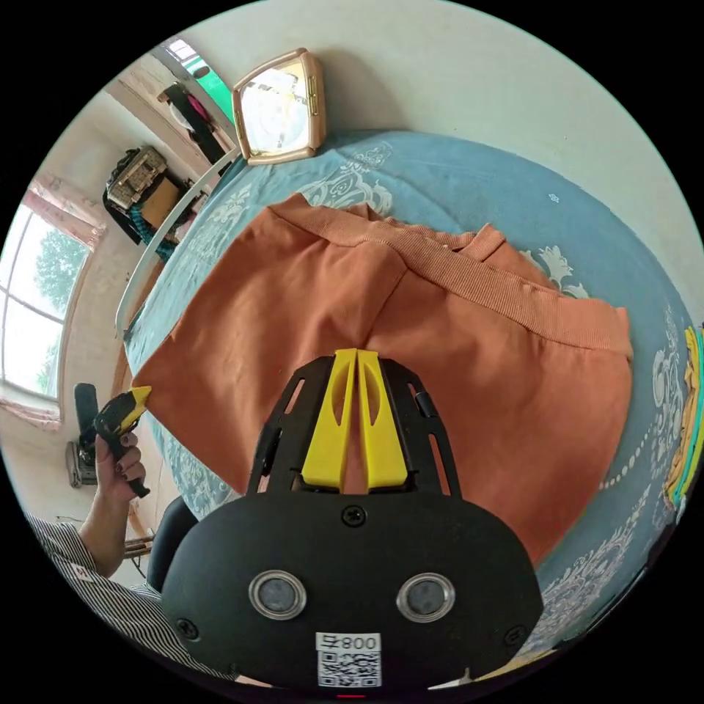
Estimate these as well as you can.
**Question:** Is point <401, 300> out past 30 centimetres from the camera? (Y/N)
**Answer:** N

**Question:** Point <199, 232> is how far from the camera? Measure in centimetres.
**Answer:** 45.8 centimetres

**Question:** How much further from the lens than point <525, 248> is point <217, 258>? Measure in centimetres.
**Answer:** 18.3 centimetres

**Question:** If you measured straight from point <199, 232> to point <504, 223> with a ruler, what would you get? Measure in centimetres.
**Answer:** 77.0 centimetres

